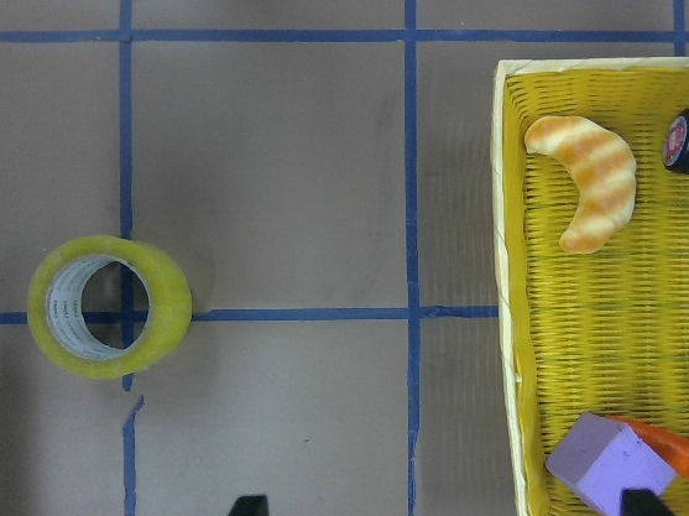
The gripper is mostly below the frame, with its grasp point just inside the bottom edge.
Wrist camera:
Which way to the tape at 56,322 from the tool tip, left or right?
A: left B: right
A: left
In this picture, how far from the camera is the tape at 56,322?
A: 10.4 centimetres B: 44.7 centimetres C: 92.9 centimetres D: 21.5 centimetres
B: 44.7 centimetres
